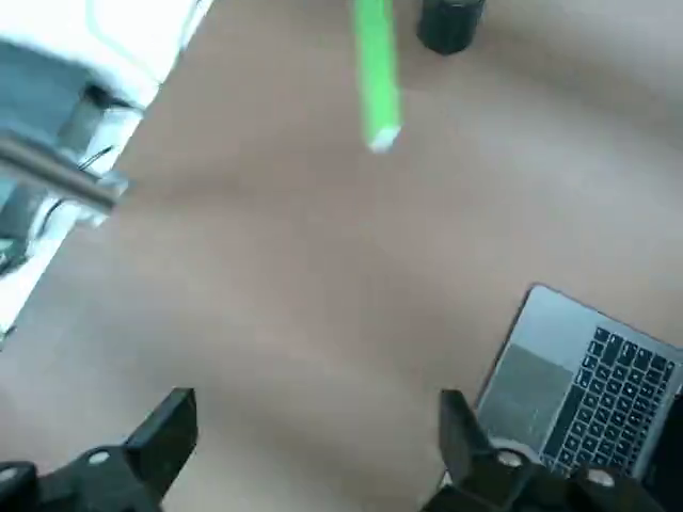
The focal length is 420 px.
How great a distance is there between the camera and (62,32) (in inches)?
25.40

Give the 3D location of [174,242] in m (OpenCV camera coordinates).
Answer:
(-0.238, -0.027, 0.582)

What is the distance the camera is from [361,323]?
1.800 ft

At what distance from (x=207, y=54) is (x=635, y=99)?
61.5 centimetres

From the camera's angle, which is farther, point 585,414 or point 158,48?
point 158,48

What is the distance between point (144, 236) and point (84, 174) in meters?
0.108

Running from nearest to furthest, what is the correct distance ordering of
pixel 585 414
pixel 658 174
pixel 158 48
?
1. pixel 585 414
2. pixel 658 174
3. pixel 158 48

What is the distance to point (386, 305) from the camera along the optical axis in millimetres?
549

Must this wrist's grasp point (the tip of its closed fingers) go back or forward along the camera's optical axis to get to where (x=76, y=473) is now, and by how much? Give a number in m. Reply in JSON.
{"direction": "back", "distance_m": 0.064}

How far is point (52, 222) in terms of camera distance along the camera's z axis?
0.598 metres

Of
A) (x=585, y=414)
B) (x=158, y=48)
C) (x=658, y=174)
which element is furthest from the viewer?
(x=158, y=48)

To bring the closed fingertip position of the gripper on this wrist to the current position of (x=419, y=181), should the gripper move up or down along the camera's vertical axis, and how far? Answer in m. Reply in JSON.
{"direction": "up", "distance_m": 0.161}

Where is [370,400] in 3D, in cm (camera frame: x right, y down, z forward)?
(3.5, 17.9, 53.4)

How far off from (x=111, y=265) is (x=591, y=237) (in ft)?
2.161

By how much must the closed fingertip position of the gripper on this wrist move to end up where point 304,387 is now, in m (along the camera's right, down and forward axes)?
(-0.042, 0.114, 0.386)

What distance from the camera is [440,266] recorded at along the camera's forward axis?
0.552 metres

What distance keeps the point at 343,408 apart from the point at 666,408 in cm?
39.9

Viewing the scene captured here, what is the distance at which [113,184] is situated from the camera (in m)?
0.588

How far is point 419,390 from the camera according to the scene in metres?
0.531

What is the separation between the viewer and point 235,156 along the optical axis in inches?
23.37

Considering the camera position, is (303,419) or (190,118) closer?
(303,419)

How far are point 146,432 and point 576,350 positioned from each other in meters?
0.543

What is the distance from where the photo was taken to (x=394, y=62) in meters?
0.591

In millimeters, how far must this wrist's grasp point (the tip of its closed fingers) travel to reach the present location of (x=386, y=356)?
397

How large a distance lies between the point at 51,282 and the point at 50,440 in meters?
0.216

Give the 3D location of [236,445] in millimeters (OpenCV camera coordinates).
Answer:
(-140, 240, 538)

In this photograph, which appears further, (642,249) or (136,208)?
(136,208)
